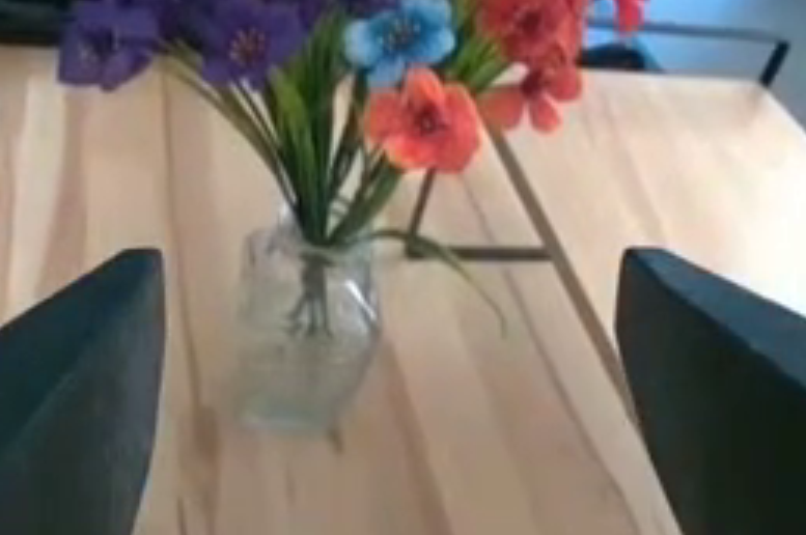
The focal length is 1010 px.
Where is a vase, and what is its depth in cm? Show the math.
Pixel: (309, 312)
Edges: (237, 325), (377, 331)
Apparent size = √((377 − 237)² + (331 − 325)²) = 140 px
Physical size ≈ 6.9 cm
Depth = focal length × physical size ÷ apparent size = 1010 × 6.9 ÷ 140 = 49.8 cm
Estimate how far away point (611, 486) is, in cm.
53.3
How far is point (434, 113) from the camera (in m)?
0.321
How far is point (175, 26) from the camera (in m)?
0.335
